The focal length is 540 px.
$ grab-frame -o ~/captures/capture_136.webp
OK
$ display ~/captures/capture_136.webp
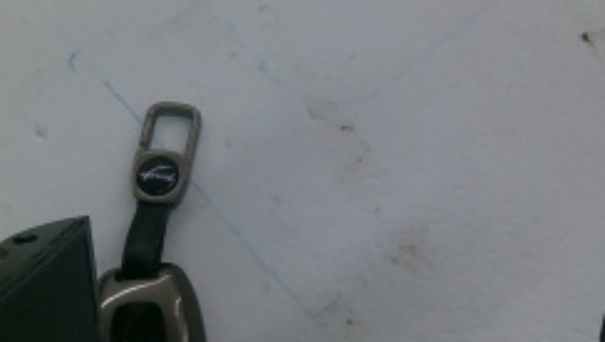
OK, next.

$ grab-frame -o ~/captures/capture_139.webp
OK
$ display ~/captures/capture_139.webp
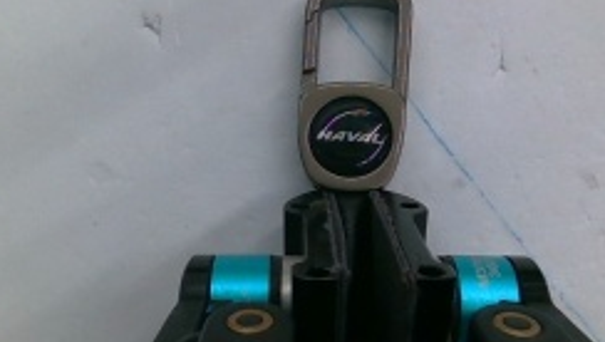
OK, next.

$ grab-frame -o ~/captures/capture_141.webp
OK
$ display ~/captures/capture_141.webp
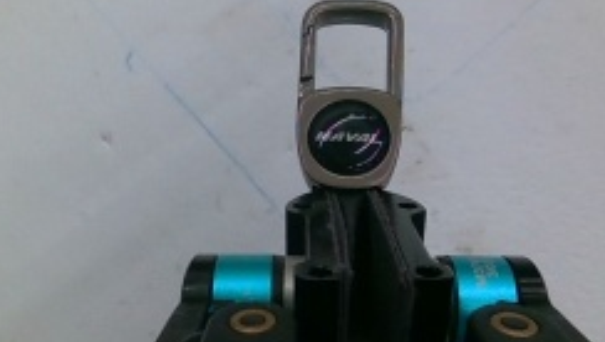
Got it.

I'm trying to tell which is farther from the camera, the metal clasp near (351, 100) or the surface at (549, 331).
The metal clasp near (351, 100)

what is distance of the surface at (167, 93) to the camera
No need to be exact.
~223 mm

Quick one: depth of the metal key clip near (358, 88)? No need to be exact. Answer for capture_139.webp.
~87 mm

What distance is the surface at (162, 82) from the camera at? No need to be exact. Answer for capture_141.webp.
~223 mm

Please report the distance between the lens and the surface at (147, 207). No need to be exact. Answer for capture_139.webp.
~112 mm

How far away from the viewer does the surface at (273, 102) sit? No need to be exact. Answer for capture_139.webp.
~114 mm

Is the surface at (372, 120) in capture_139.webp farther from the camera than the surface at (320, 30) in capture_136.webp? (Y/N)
N

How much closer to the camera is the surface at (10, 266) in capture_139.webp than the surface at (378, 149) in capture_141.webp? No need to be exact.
24 mm

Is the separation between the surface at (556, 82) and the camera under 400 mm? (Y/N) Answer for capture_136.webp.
Y

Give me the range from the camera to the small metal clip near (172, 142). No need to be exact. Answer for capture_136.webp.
~213 mm

